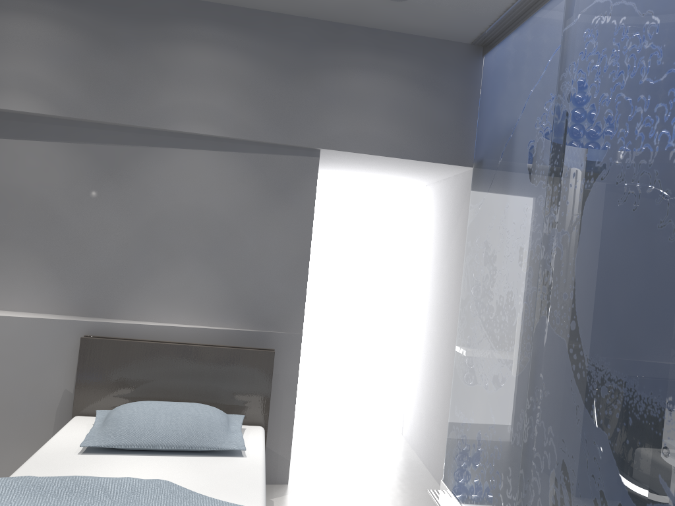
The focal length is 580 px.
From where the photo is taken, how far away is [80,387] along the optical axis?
3.09 m

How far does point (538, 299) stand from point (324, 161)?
186cm

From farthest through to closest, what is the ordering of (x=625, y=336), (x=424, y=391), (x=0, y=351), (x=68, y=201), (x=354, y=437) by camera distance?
(x=354, y=437) > (x=424, y=391) > (x=68, y=201) > (x=0, y=351) > (x=625, y=336)

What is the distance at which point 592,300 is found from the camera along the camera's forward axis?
212 centimetres

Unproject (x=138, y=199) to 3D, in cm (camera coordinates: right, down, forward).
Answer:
(-113, -30, 334)

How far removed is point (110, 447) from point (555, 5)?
2821 millimetres

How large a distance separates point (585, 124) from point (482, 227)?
3.64 ft

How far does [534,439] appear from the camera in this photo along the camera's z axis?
2.45 m

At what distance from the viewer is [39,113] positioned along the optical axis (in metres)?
3.19

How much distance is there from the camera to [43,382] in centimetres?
313

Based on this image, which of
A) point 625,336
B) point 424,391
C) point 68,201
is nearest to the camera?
point 625,336

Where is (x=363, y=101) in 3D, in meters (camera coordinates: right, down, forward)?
(0.15, -0.90, 3.47)

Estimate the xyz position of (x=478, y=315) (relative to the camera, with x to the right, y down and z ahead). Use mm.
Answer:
(785, 346, 3247)

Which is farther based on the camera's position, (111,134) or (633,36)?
(111,134)

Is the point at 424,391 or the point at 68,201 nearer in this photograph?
the point at 68,201

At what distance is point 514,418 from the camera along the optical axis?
270 centimetres

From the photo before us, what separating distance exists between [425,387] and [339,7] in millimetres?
2573

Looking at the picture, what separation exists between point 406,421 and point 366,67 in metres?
2.69

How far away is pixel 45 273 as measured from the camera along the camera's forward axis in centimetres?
328

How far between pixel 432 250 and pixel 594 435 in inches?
93.7

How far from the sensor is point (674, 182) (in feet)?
5.75

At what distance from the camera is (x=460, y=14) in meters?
3.17

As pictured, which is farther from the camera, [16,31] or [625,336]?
[16,31]
